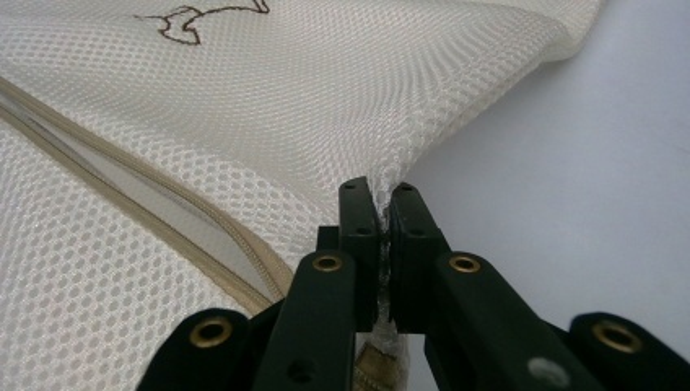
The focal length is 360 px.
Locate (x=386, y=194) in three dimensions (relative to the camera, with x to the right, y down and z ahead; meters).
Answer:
(0.012, 0.000, 0.102)

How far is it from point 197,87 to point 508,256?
19.6 centimetres

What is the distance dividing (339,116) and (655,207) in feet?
0.519

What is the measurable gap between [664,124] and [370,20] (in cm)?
17.9

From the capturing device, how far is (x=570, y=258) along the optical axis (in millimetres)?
155

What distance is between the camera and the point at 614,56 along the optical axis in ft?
0.722

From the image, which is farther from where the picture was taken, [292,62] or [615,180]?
[292,62]

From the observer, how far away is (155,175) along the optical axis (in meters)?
0.154

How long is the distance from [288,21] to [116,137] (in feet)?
0.479

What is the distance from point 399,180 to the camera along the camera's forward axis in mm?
111

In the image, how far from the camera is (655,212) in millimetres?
162

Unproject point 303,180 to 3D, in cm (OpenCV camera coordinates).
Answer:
(-1.9, -0.7, 16.6)

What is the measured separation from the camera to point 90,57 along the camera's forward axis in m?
0.210

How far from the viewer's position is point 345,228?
0.265 feet

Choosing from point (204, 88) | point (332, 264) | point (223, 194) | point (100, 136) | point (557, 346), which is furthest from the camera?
point (204, 88)

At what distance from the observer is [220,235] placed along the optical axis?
136 millimetres

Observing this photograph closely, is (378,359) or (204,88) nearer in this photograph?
(378,359)
